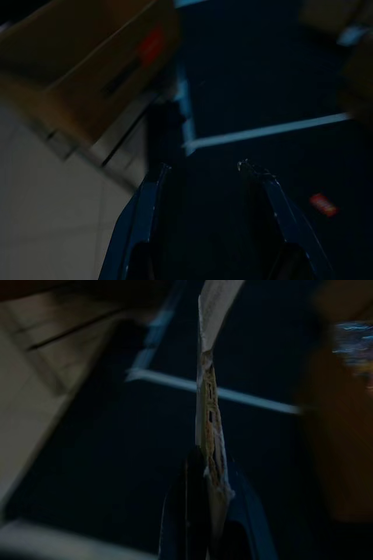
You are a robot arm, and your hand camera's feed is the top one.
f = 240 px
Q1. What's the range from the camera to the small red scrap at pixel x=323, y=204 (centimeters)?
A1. The small red scrap at pixel x=323, y=204 sits about 71.3 centimeters away.

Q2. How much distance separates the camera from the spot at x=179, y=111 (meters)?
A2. 1.046 meters or so.

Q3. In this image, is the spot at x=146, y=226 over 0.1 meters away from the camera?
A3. no

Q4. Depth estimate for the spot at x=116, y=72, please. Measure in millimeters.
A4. It's roughly 522 millimeters from the lens.

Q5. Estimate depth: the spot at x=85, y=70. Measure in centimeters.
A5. The camera is 45.0 centimeters from the spot at x=85, y=70.

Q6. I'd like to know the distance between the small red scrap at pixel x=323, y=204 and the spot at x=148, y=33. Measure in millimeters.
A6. Around 687 millimeters.

